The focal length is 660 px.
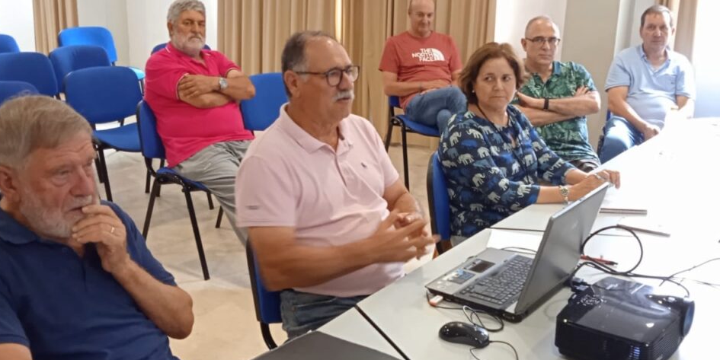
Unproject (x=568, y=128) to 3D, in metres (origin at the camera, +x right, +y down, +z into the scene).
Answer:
(1.09, -0.27, 3.41)

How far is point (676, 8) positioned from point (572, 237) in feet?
11.2

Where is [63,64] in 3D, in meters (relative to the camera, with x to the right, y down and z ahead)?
(-2.28, -0.89, 5.12)

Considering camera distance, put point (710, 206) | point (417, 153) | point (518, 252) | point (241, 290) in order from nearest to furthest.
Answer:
point (518, 252), point (710, 206), point (241, 290), point (417, 153)

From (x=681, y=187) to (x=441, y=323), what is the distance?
141 cm

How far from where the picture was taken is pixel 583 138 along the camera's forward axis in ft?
11.2

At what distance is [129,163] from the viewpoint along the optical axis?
207 inches

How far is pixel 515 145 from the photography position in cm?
240

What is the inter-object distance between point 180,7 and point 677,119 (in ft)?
8.97

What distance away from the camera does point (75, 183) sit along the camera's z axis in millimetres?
1297

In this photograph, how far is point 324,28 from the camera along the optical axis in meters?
5.79

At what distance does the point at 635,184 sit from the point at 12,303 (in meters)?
2.03

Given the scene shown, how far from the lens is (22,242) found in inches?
49.0

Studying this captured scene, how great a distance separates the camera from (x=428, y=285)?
154cm

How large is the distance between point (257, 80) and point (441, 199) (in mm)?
1925

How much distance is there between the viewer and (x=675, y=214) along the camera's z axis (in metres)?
2.08

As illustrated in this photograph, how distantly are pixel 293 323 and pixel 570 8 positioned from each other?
3.56 m

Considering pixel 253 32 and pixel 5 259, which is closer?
pixel 5 259

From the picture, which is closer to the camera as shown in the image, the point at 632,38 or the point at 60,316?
the point at 60,316

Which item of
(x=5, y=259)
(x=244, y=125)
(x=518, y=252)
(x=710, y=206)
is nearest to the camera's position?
(x=5, y=259)

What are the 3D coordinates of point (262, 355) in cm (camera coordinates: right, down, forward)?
(-18, 32, 120)

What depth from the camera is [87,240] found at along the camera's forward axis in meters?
1.30

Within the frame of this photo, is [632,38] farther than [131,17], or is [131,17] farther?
[131,17]
